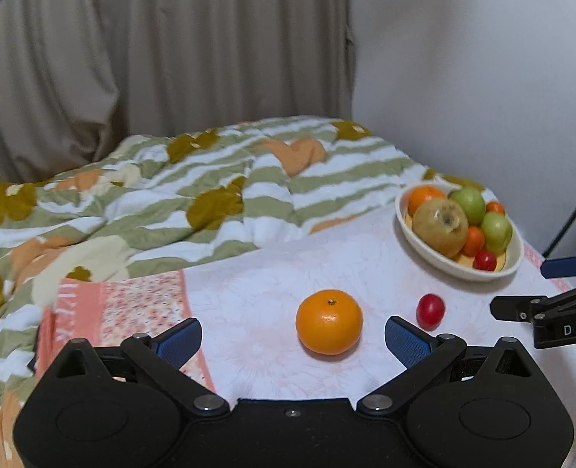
* **pixel (404, 260) depth (cm):** 32.2
* **depth to pixel (173, 356) (cm):** 10.9
* **depth of pixel (140, 352) (cm):** 8.2
